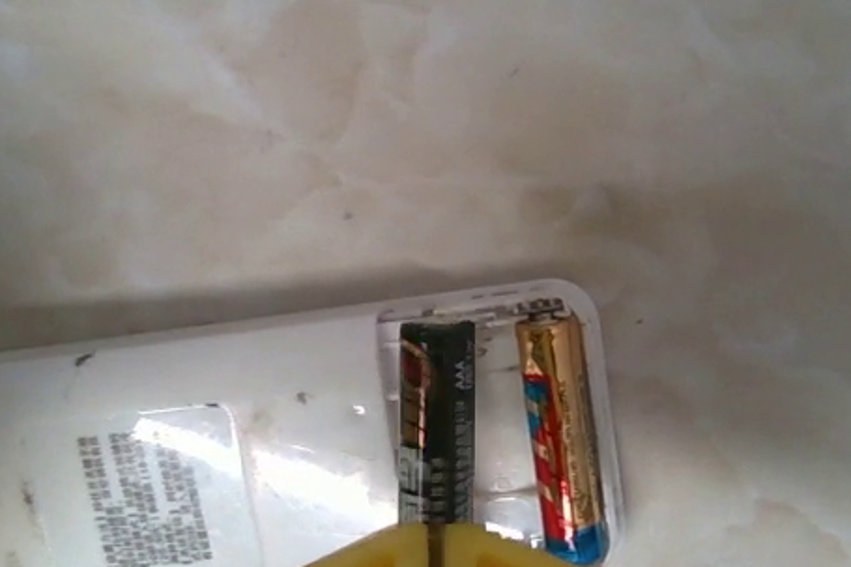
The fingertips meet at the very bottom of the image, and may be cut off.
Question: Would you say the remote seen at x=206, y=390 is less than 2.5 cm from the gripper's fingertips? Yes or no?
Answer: No.

